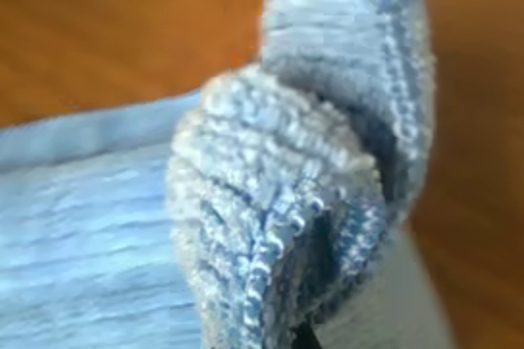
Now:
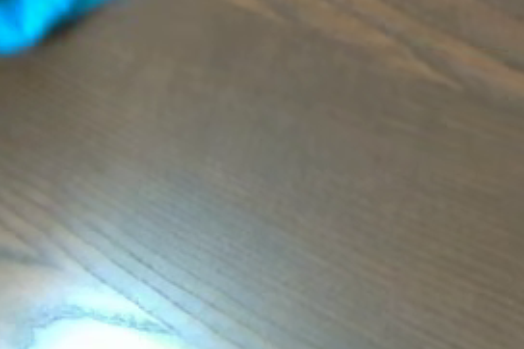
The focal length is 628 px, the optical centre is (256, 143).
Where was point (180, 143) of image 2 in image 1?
out of view
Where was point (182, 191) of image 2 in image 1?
out of view
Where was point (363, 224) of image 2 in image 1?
out of view
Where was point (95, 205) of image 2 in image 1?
out of view
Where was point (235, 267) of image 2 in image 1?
out of view
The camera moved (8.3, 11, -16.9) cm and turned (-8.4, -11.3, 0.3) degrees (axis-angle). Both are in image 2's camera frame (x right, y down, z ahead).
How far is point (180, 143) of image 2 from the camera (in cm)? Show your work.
Same point in image 1: out of view, so can't triangulate
Depth by eye ≈ 35.5 cm
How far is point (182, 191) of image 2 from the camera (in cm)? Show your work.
Same point in image 1: out of view, so can't triangulate
Depth by eye ≈ 34.9 cm
